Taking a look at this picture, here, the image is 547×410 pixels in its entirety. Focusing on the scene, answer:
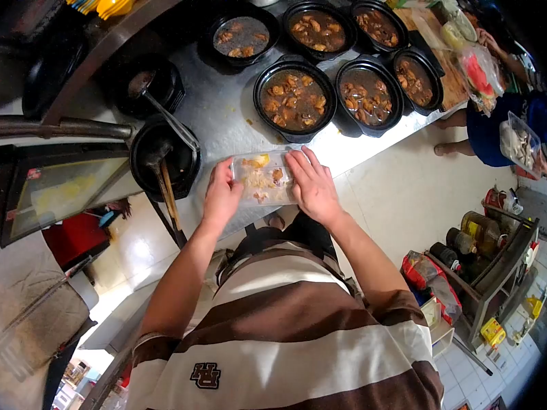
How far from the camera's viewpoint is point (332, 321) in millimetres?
264

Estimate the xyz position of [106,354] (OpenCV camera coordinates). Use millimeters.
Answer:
(-791, 726, 567)

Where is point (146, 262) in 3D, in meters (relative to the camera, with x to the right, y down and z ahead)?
(-0.988, 0.445, 1.376)

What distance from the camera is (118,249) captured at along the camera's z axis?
1.35m

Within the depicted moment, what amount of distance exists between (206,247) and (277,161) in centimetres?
22.1

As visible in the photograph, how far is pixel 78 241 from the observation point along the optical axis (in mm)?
884

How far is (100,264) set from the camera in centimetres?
135.2

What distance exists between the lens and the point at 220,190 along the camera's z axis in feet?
1.23

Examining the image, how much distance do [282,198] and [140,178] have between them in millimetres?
324

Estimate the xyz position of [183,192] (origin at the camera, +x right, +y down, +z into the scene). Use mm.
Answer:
(-210, -31, 462)

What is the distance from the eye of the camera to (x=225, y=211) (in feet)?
1.23

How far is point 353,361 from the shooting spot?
0.18 m

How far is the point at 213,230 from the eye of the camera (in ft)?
1.18

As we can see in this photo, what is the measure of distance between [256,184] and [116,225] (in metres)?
1.46

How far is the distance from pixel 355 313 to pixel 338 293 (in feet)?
0.15

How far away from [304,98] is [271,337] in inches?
17.65

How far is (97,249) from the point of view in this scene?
1174mm
